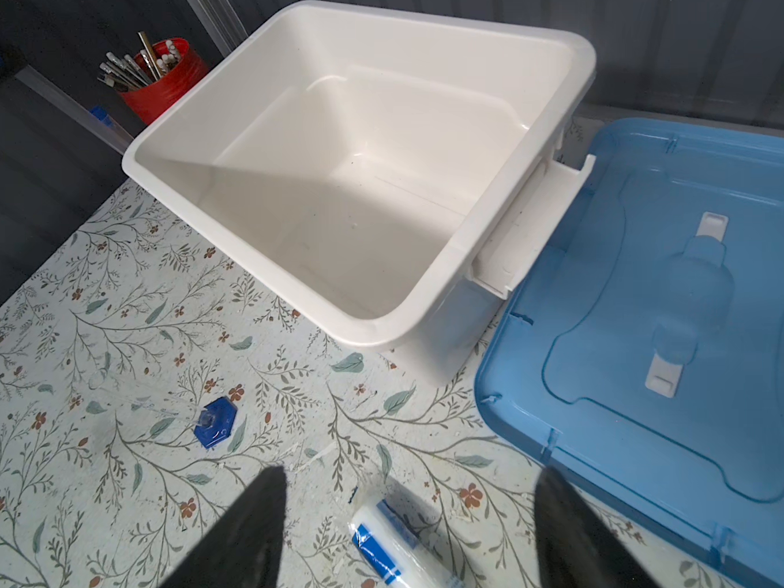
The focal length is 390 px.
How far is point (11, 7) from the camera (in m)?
0.52
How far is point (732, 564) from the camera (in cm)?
23.0
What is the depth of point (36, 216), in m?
0.60
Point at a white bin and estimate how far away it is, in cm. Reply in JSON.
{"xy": [355, 155], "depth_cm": 51.0}
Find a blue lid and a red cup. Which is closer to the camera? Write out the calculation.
Blue lid: pixel (701, 364), depth ~ 28.5 cm
Red cup: pixel (150, 100), depth ~ 45.2 cm
Depths: 28.5 < 45.2
Answer: blue lid
